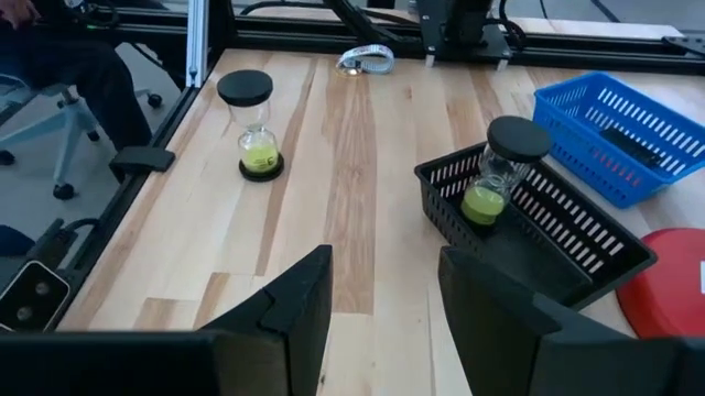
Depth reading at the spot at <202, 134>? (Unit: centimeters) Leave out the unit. 41.1
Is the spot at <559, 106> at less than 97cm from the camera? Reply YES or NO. YES
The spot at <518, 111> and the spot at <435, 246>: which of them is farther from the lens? spot at <518, 111>
